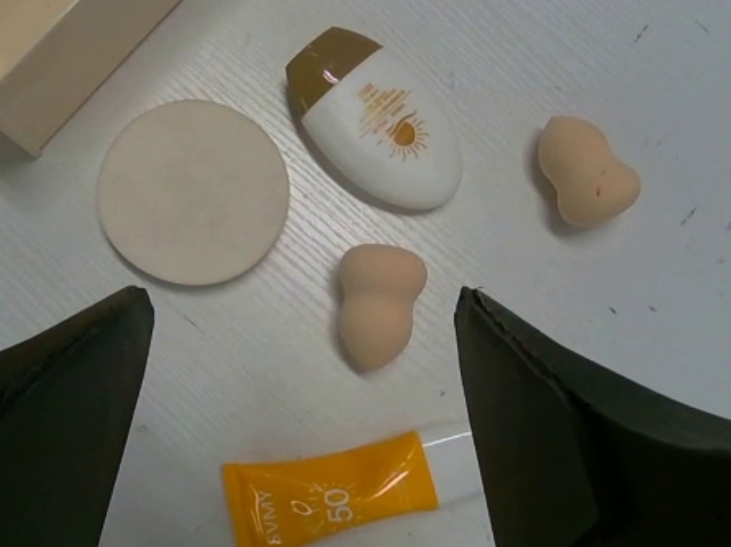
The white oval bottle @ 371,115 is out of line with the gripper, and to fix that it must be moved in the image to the left.
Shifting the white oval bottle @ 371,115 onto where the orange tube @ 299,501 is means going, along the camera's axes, 32mm to the left, 168mm down and 30mm back.
